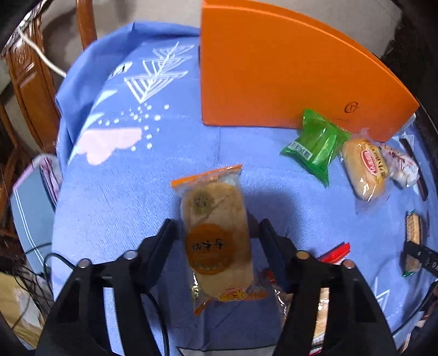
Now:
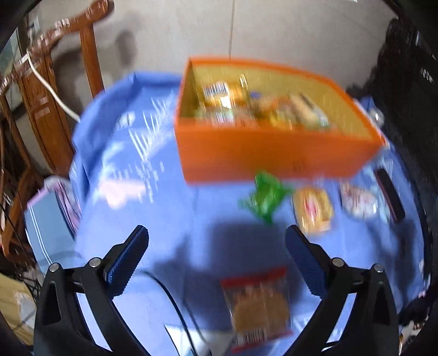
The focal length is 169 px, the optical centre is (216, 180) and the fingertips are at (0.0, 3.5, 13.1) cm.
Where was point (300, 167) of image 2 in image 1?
[351, 113]
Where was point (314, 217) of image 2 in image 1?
[375, 173]
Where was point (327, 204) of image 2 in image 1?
[382, 161]
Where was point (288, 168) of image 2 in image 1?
[338, 112]
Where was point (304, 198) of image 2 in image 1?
[361, 149]
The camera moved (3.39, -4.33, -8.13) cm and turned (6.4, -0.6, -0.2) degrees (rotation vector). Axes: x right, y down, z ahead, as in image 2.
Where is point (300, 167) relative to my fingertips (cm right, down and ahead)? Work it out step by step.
In image 1: (351, 113)
Lens distortion: too large to triangulate
Estimated depth ≈ 22.4 cm
Right of the camera ≈ 12.1 cm
Down from the camera ≈ -1.8 cm
Offset = (right, down, depth) - fingertips = (12.1, -1.8, 22.4) - (0.0, 3.5, 13.1) = (12.1, -5.3, 9.3) cm
Between the fingers? no
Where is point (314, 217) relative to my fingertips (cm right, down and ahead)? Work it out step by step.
In image 1: (375, 173)
Lens distortion: too large to triangulate
Estimated depth ≈ 19.7 cm
Right of the camera ≈ 13.3 cm
Down from the camera ≈ 5.0 cm
Offset = (right, down, depth) - fingertips = (13.3, 5.0, 19.7) - (0.0, 3.5, 13.1) = (13.3, 1.5, 6.6) cm
Between the fingers? no
